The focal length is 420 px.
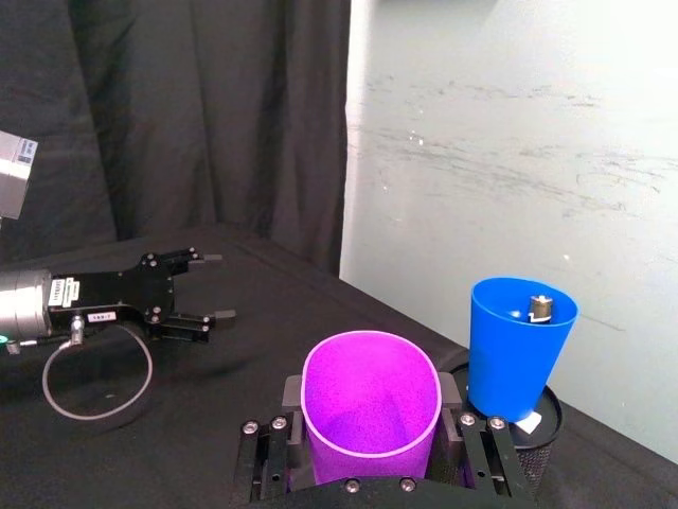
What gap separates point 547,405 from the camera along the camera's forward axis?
29.2 cm

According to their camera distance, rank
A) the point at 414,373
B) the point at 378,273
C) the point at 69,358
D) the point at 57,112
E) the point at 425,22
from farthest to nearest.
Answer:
the point at 378,273, the point at 425,22, the point at 57,112, the point at 69,358, the point at 414,373

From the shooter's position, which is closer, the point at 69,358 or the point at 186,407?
the point at 186,407

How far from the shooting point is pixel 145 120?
0.740 meters

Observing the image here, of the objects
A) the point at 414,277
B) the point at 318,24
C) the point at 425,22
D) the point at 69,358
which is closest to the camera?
the point at 69,358

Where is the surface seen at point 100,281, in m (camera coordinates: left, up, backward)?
(0.213, -0.024, -0.372)

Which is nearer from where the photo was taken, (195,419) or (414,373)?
(414,373)

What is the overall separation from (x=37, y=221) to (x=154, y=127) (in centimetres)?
25.0

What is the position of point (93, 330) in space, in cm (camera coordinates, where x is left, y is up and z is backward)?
(21.9, -6.7, -37.1)

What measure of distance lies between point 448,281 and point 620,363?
329 millimetres

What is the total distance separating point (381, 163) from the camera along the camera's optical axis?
36.77 inches

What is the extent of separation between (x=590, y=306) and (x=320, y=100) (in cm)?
64.7

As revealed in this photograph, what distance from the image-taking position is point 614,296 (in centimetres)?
64.2

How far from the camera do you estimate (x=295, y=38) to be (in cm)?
82.4

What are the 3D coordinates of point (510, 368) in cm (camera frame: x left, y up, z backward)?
(-10.4, -6.8, -25.1)

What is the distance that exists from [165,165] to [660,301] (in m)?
0.851

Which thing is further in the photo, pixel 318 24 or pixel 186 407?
pixel 318 24

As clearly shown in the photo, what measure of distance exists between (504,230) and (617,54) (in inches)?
12.09

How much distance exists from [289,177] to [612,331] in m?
0.684

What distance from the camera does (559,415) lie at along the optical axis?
0.280 m

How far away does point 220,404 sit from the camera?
41.2 centimetres

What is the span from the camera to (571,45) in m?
0.602

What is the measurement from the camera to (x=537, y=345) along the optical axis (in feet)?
0.781
